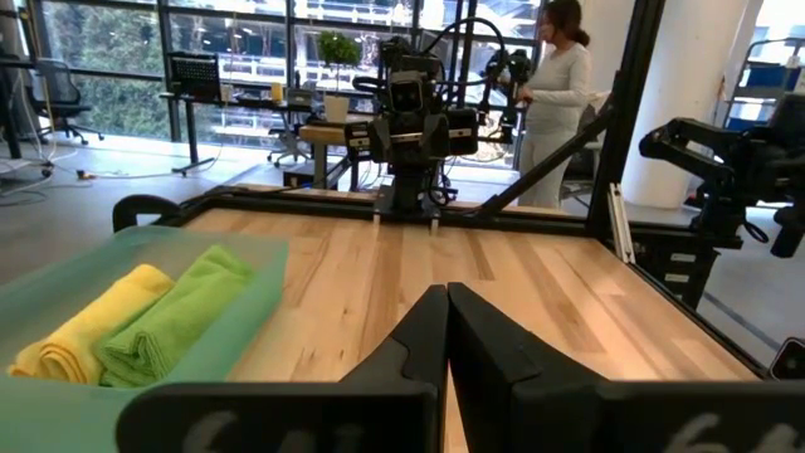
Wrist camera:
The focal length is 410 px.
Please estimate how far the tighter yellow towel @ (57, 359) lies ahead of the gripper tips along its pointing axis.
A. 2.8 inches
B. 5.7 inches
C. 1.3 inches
B. 5.7 inches
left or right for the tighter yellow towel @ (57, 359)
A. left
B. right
A. left
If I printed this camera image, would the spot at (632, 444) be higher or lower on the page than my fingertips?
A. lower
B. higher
A. lower
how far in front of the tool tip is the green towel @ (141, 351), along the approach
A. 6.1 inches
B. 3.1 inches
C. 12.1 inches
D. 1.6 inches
A. 6.1 inches
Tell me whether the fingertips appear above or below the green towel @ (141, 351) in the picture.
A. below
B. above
B. above
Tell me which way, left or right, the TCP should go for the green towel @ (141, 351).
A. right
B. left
B. left
